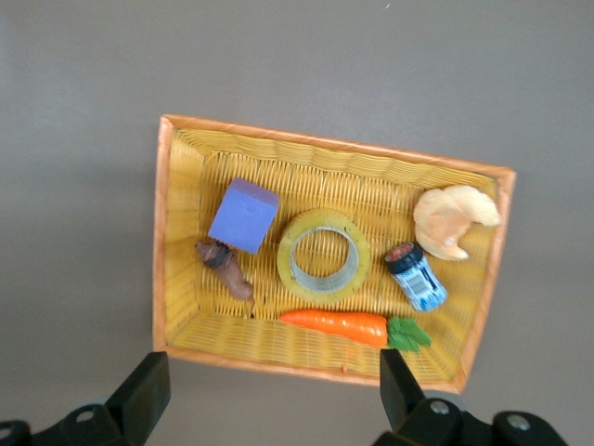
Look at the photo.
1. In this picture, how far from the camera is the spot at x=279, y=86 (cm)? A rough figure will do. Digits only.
43
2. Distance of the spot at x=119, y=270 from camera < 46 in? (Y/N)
Y.
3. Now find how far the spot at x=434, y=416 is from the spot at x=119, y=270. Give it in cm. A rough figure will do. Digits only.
47
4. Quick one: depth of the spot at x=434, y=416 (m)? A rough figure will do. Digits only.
0.10
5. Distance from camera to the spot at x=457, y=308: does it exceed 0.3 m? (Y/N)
Y.
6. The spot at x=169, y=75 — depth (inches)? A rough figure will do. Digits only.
17
